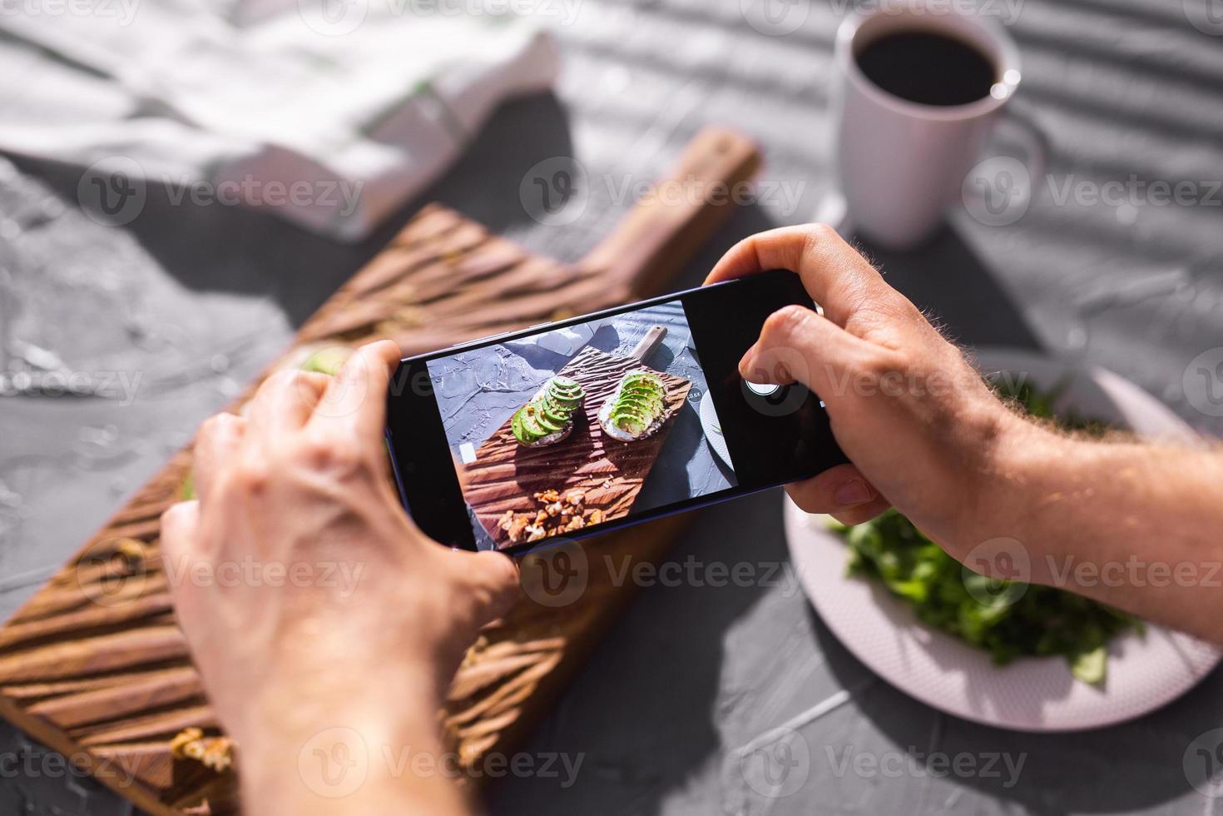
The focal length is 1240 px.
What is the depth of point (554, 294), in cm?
54.2
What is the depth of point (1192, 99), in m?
0.624
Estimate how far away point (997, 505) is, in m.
0.393
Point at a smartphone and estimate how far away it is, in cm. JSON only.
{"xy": [600, 420], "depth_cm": 41.6}
